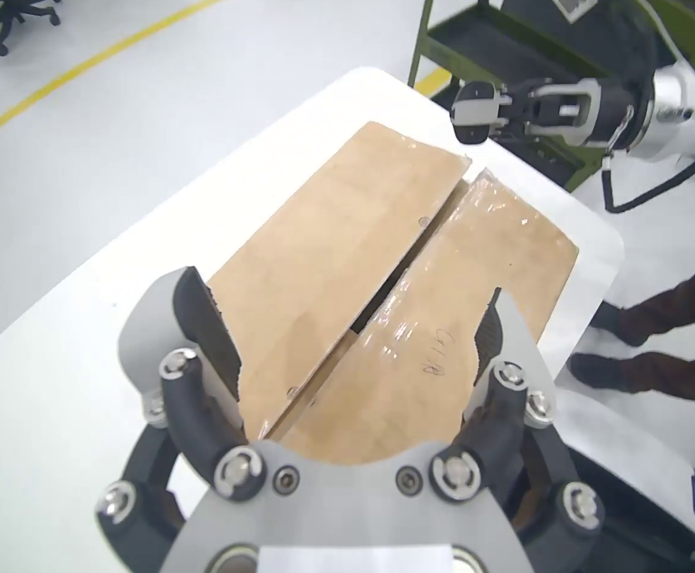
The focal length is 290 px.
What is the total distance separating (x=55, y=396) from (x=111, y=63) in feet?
6.586

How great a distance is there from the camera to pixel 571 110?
0.738 feet

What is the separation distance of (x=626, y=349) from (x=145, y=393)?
143.0cm

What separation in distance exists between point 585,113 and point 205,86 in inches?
68.22

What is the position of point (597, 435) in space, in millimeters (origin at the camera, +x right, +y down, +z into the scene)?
(548, 327, 601)

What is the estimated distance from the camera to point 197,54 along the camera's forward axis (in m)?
1.484

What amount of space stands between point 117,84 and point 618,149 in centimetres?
209.2

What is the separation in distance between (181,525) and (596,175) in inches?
69.48

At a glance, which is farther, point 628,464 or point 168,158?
point 168,158

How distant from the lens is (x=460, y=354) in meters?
0.223

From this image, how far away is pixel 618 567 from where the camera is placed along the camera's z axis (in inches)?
18.93

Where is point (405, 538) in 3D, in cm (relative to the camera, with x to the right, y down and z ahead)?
(1.0, 4.5, 5.1)

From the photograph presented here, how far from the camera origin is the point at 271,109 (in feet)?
4.430

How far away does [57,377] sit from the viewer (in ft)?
1.187

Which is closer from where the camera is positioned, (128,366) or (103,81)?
(128,366)

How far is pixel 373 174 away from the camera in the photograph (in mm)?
268

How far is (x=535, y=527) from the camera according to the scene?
0.203 ft

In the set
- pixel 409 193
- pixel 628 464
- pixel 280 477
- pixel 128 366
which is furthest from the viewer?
pixel 628 464

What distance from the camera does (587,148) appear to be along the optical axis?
72.3 cm

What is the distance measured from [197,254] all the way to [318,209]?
0.246 meters

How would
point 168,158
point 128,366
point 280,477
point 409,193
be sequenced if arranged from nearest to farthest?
point 280,477
point 128,366
point 409,193
point 168,158

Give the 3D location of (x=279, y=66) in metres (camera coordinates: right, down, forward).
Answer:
(-0.363, -1.162, 1.455)
